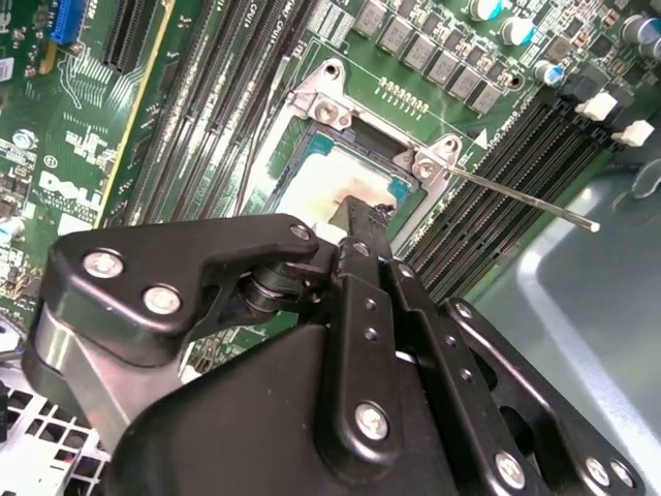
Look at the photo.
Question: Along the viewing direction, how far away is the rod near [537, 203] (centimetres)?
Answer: 12.0 centimetres

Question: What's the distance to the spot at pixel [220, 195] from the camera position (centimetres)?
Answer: 17.4 centimetres

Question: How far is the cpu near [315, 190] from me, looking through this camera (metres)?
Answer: 0.166 metres

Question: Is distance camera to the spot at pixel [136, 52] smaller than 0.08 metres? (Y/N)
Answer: N

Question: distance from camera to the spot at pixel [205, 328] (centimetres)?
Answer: 9.6 centimetres

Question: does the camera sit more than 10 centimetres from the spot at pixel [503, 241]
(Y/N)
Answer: Y

